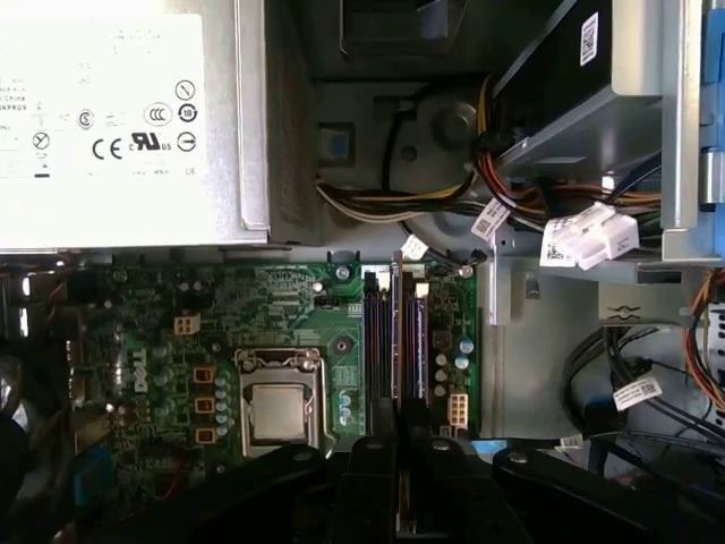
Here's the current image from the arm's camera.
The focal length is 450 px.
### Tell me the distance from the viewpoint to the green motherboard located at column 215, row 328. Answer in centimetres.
Roughly 26.5cm.

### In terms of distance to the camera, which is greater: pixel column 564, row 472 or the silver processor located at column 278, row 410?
That's the silver processor located at column 278, row 410.

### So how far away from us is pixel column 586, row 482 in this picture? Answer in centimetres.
About 9.5cm from the camera.

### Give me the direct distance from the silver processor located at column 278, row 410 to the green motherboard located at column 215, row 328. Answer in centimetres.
Approximately 6.1cm.

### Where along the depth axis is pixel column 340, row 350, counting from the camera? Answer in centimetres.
I'd say 26.6cm.

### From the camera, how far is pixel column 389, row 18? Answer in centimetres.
Its depth is about 11.9cm.

